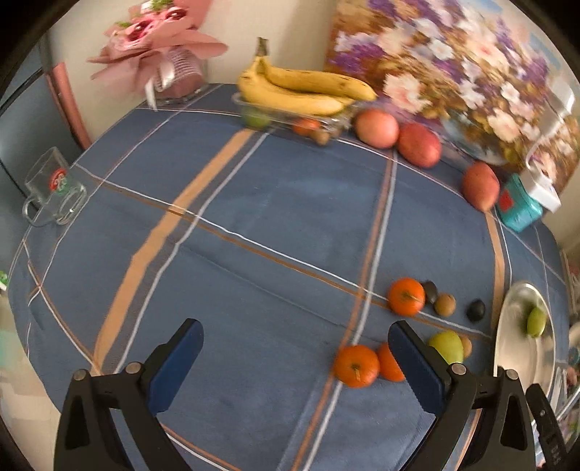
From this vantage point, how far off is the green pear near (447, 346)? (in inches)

Around 6.2 inches.

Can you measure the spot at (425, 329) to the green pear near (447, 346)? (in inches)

Around 1.5 inches.

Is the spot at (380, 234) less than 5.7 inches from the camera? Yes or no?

No.

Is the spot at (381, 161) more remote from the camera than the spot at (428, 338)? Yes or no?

Yes.

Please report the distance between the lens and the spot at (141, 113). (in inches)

Around 14.5 inches.

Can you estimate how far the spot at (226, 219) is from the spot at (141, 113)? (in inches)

Around 17.8 inches.

